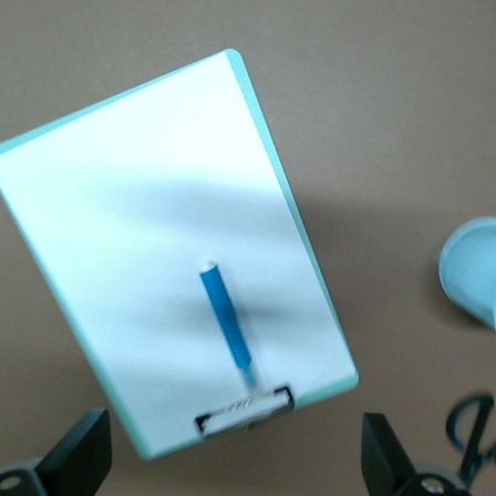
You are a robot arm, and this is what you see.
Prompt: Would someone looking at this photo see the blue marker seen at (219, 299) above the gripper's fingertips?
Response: Yes.

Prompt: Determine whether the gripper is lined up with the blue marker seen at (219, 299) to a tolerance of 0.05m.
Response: yes

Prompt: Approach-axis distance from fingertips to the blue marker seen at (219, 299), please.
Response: Around 0.204m forward.

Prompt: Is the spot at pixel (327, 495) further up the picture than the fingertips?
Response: No.

